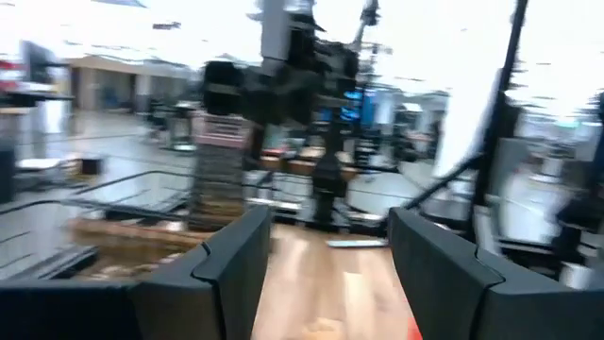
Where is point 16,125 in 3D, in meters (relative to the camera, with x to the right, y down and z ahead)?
(-2.977, -0.496, 3.132)

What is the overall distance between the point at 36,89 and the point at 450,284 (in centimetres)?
449.7

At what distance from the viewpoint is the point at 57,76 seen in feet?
11.76

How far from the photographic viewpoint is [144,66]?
4.07 metres

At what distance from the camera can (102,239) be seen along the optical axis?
0.48 metres

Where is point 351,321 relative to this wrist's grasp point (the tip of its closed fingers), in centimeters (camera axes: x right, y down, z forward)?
(5.7, 19.1, 32.0)

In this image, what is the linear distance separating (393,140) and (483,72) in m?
1.26

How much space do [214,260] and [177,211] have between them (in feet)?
2.31

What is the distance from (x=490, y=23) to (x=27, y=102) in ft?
16.66

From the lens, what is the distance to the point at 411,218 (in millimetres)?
94

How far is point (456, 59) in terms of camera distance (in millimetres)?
3551

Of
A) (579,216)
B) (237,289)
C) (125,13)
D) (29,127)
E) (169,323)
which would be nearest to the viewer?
(169,323)

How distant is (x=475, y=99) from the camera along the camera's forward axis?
3.55 metres

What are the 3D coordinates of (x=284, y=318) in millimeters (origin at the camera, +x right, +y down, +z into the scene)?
(-27, 200, 418)

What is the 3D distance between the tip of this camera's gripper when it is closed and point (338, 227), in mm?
704

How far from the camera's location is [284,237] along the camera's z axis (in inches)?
28.76

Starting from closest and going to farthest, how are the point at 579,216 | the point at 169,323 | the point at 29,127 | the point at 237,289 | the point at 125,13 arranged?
the point at 169,323
the point at 237,289
the point at 579,216
the point at 29,127
the point at 125,13

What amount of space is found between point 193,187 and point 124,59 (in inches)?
164.10

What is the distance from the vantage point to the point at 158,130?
4.30m

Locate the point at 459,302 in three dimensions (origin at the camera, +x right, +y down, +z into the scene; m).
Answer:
(0.034, 0.029, 0.067)

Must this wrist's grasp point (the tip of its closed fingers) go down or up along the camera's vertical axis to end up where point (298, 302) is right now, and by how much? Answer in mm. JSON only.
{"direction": "down", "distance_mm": 177}

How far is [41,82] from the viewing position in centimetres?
339.3

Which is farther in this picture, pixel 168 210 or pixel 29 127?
pixel 29 127

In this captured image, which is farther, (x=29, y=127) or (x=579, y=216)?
(x=29, y=127)

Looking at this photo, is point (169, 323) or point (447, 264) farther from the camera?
point (447, 264)

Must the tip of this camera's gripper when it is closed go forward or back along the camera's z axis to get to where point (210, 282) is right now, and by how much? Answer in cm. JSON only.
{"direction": "back", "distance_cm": 5.1}

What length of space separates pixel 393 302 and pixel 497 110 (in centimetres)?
50.5
